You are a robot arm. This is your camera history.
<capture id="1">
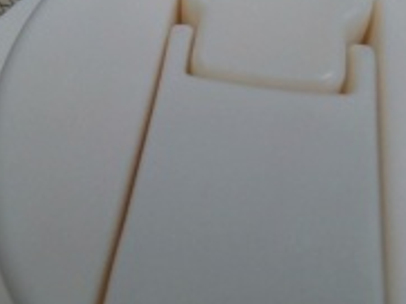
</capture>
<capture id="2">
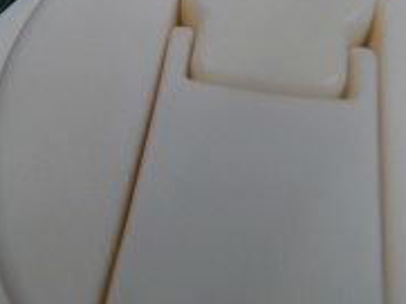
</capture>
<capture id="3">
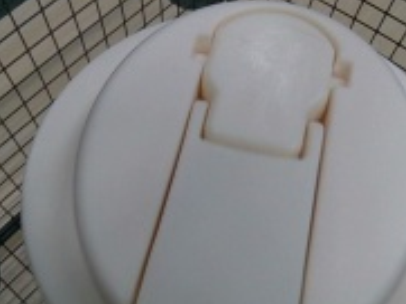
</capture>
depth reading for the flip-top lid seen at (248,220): 7 centimetres
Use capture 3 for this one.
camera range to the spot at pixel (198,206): 7 centimetres
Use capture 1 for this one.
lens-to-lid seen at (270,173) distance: 6 centimetres
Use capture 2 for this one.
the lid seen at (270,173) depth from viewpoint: 6 centimetres
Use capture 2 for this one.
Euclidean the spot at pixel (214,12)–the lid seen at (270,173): 3 centimetres
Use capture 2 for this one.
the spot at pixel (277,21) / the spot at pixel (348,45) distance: 1 centimetre
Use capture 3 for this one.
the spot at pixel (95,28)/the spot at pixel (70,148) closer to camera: The spot at pixel (70,148)
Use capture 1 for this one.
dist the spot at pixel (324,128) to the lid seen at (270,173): 1 centimetre
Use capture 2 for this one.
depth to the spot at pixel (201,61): 7 centimetres
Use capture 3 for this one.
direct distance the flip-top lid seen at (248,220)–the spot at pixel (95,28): 30 centimetres
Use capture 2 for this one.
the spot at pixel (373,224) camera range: 6 centimetres
